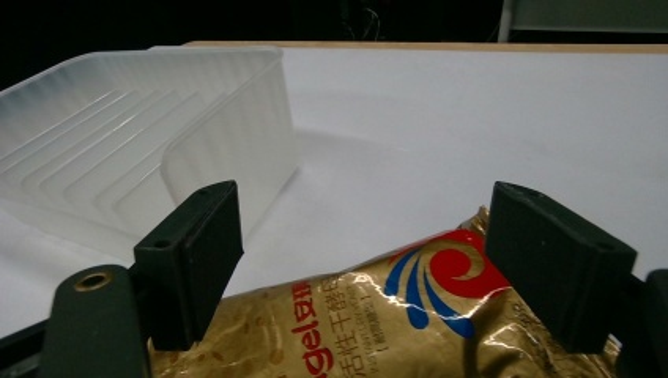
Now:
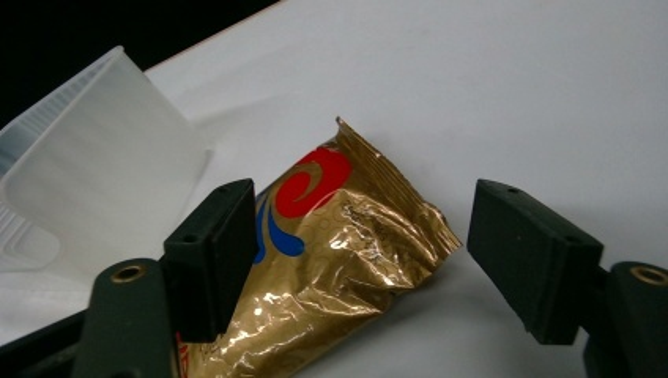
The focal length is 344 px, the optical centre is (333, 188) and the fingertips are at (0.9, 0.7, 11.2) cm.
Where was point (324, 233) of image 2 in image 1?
[492, 323]
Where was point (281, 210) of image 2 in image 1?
[440, 282]
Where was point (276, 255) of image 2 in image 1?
[442, 328]
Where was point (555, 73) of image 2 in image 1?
out of view
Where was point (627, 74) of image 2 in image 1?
out of view
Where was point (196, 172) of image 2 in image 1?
[281, 185]
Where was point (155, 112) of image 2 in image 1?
[280, 116]
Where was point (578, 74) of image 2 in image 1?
out of view
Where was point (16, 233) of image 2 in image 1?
[128, 191]
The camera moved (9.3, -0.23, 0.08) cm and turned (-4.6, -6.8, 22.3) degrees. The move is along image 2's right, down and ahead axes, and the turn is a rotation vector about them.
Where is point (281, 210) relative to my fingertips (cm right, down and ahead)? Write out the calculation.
Match in image 1: (440, 282)
Lens distortion: small
Without the rotation = (440, 282) rotated by (4.6, 6.8, -22.3) degrees = (508, 201)
Parallax in x = 508 - 281 = 227 px
Pixels from centre = 508 - 333 = 175 px
Depth = (focal length * move right - pixels from centre * move ahead) / parallax = (344 * 9.3 - 175 * 0.08) / 227 = (3199.2 - 14) / 227 = 3185.2 / 227 = 14.0 cm
Right of the camera = (x - centre x) * depth / focal length = (281 - 333) * 14.0 / 344 = -2.1 cm
Down from the camera = (y - centre y) * depth / focal length = (210 - 188) * 14.0 / 344 = 0.9 cm
From the fingertips = (right, down, depth) - fingertips = (-2.1, 0.9, 14.0) - (0.9, 0.7, 11.2) = (-3.0, 0.2, 2.8) cm
Between the fingers? no
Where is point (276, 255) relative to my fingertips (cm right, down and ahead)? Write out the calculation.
Match in image 1: (442, 328)
Lens distortion: small
Without the rotation = (442, 328) rotated by (4.6, 6.8, -22.3) degrees = (527, 243)
Parallax in x = 527 - 276 = 251 px
Pixels from centre = 527 - 333 = 194 px
Depth = (focal length * move right - pixels from centre * move ahead) / parallax = (344 * 9.3 - 194 * 0.08) / 251 = (3199.2 - 15.52) / 251 = 3183.68 / 251 = 12.7 cm
Right of the camera = (x - centre x) * depth / focal length = (276 - 333) * 12.7 / 344 = -2.1 cm
Down from the camera = (y - centre y) * depth / focal length = (255 - 188) * 12.7 / 344 = 2.5 cm
From the fingertips = (right, down, depth) - fingertips = (-2.1, 2.5, 12.7) - (0.9, 0.7, 11.2) = (-3.0, 1.8, 1.5) cm
Between the fingers? no
